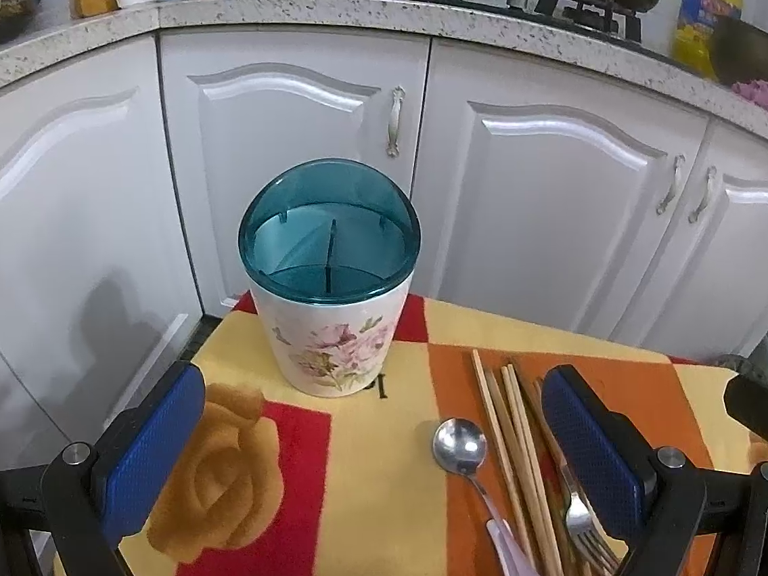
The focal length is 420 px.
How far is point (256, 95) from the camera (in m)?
0.60
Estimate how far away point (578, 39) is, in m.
0.43
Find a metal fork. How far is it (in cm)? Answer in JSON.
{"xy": [580, 521], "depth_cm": 21.7}
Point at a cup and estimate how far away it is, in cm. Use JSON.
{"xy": [331, 234], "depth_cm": 31.9}
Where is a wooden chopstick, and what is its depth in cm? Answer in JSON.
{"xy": [478, 369], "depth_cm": 32.9}
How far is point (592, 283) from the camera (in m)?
0.67
